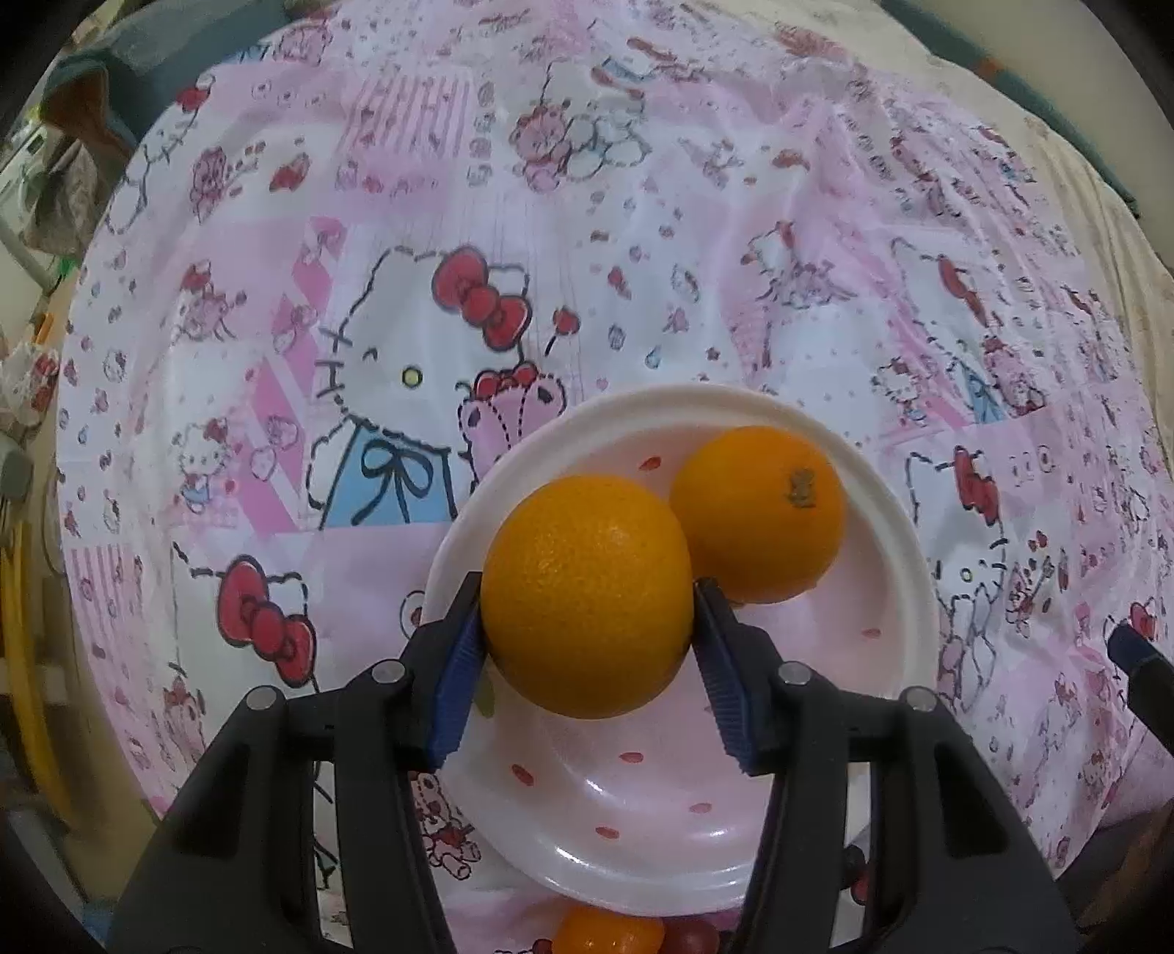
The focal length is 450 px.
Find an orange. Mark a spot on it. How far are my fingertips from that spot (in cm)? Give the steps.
Where the fingertips would meet: pixel (589, 588), depth ≈ 13.1 cm
Orange: pixel (588, 577), depth ≈ 8.8 cm
Ahead = object depth − fingertip depth = 8.8 − 13.1 = -4.3 cm
Right of the fingertips ≈ 0.0 cm
Down from the fingertips ≈ -1.4 cm
Distance = √(ahead² + right² + down²) = √((-4.3)² + 0.0² + (-1.4)²) = 4.5 cm
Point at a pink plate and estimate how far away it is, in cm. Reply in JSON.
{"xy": [629, 813], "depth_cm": 12.9}
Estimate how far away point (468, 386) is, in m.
0.170
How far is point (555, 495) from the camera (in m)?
0.100
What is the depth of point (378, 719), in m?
0.061
